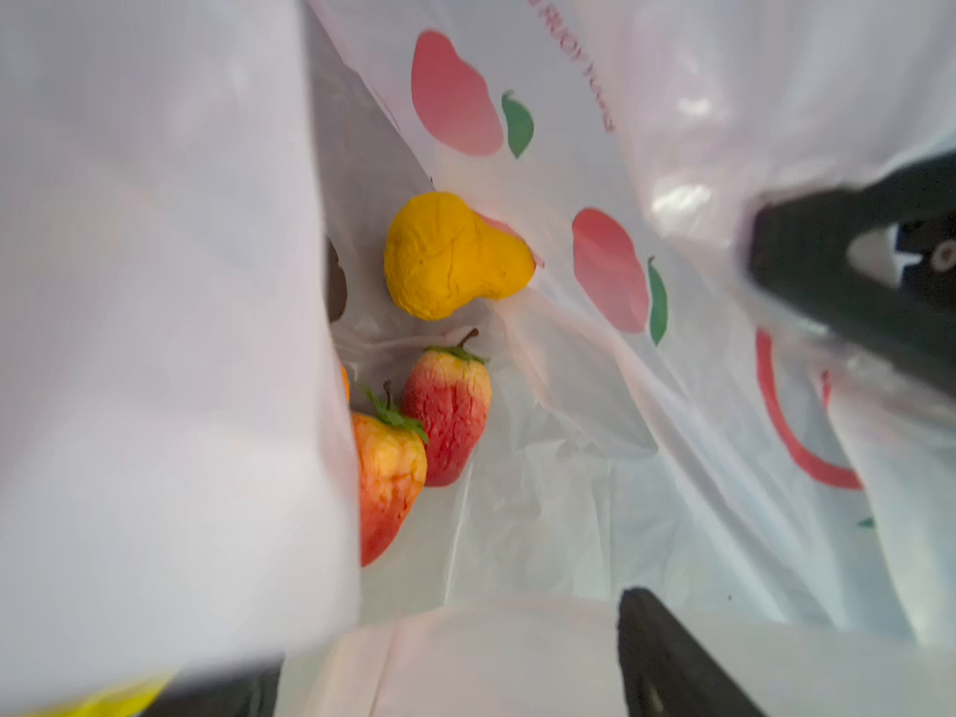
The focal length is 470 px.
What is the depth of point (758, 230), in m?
0.093
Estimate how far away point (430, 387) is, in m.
0.251
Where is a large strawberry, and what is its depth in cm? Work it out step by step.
Location: (449, 393)
Edges: (434, 347), (463, 468)
Span in pixels = sqrt((463 - 434)^2 + (468 - 347)^2) = 124 px
Real span ≈ 6.5 cm
Depth = focal length * real span / span in pixels = 470 * 6.5 / 124 = 24.6 cm
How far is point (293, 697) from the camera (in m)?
0.223
